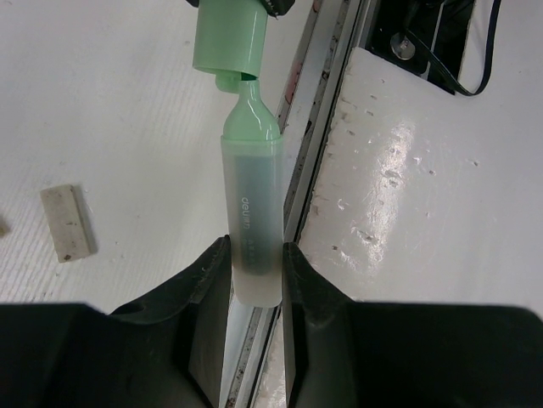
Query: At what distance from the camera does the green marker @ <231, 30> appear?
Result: Roughly 10.6 cm
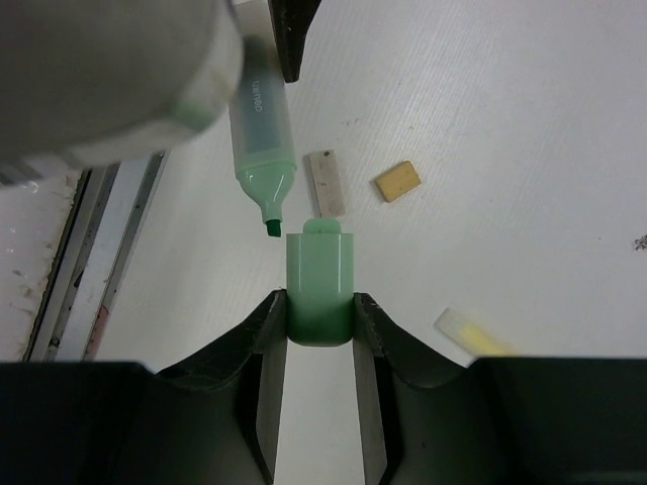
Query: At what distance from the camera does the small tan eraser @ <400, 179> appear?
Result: Roughly 32.6 cm
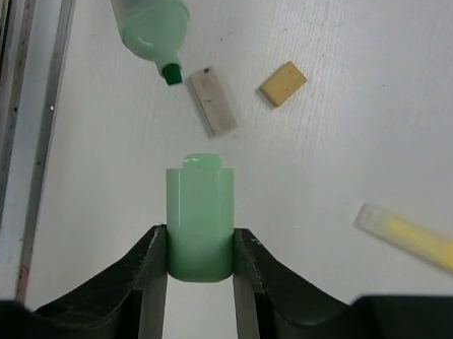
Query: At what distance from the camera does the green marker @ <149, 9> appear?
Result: Roughly 12.6 cm
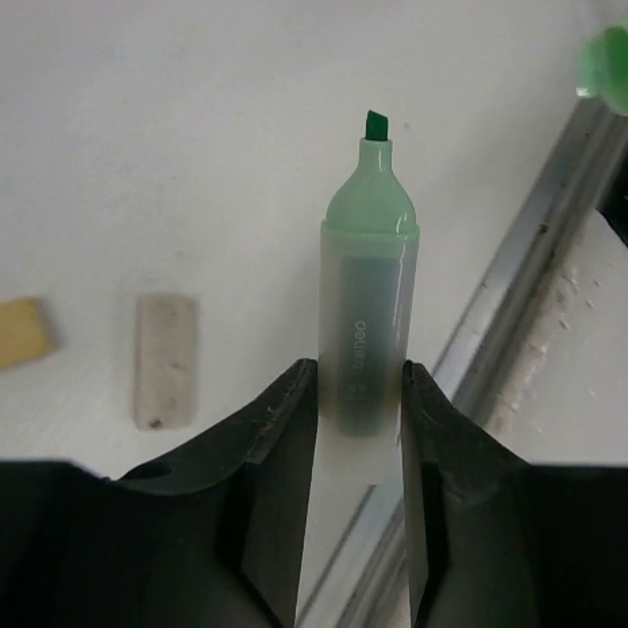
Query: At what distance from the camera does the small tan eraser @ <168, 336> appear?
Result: Roughly 21.2 cm
